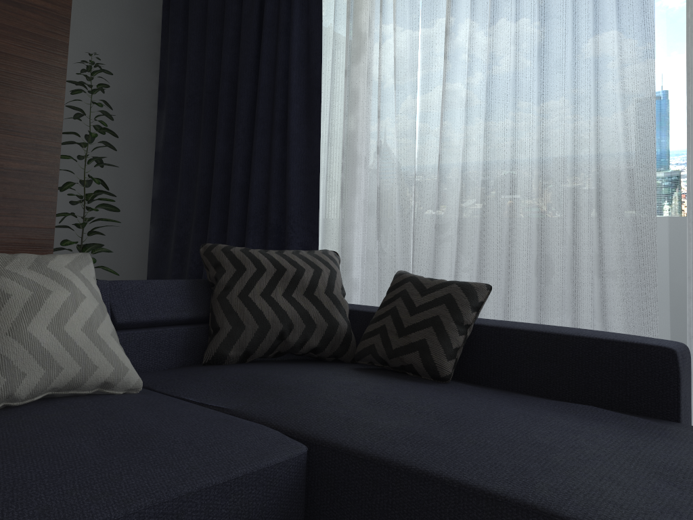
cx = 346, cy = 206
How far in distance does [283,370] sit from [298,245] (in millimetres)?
1496

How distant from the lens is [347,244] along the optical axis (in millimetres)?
3252

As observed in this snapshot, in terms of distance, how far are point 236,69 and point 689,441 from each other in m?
3.27

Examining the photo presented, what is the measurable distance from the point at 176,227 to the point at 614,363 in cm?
305

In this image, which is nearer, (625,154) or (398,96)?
(625,154)

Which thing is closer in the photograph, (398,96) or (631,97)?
(631,97)

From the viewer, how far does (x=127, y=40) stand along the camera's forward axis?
4.22 m

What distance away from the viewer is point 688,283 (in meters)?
2.31

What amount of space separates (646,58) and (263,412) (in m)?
1.99

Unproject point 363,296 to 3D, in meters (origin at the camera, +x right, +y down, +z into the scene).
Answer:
(0.09, 0.47, 3.16)

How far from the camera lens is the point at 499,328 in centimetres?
200

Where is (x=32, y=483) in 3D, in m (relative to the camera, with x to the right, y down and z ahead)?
(-0.54, 0.47, 1.02)

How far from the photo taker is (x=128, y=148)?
13.8 feet

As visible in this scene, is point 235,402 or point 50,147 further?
point 50,147

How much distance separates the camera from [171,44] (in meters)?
4.30

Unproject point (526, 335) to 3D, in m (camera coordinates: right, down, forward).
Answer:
(0.58, 0.42, 1.94)

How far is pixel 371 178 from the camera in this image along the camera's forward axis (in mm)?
3217

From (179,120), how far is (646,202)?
10.2ft

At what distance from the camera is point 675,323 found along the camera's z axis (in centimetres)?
235

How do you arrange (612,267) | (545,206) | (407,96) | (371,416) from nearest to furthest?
1. (371,416)
2. (612,267)
3. (545,206)
4. (407,96)

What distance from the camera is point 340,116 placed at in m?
3.42

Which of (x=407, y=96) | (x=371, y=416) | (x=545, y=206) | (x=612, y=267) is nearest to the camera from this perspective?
(x=371, y=416)

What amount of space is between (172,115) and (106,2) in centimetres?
87
